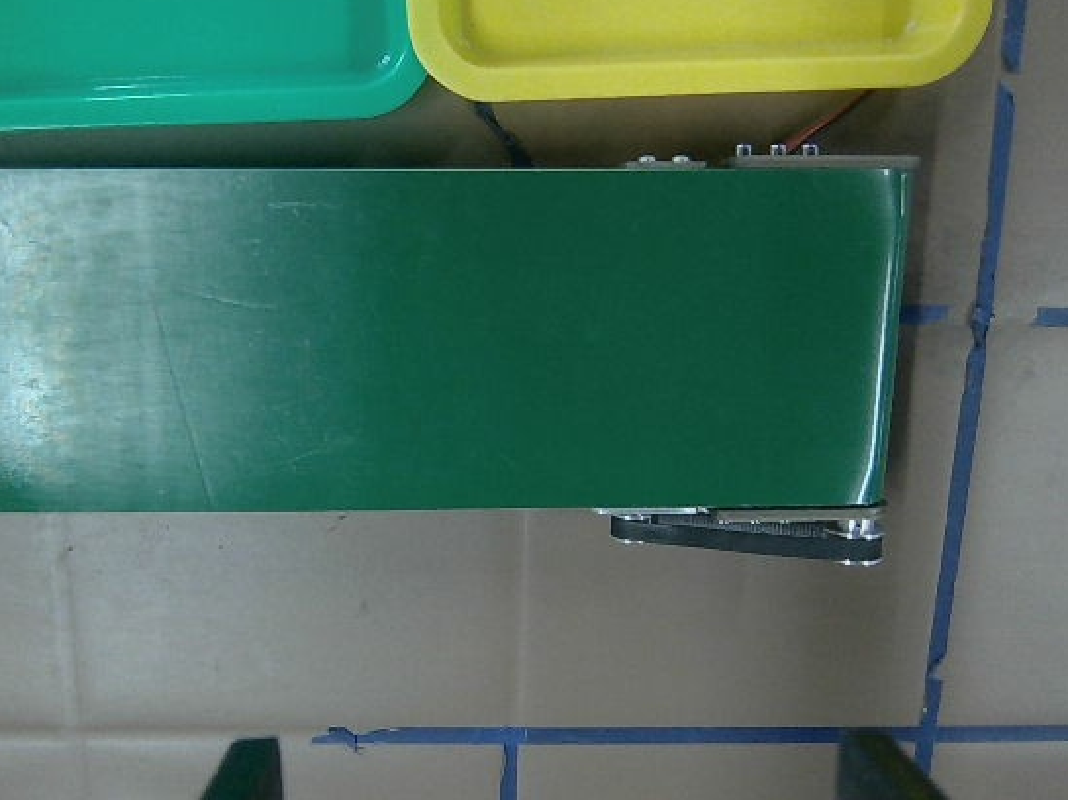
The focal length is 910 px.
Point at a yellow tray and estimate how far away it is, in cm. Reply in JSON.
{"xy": [504, 24], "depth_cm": 42.6}
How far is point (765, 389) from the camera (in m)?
0.397
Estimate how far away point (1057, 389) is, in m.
0.473
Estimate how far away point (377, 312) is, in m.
0.387
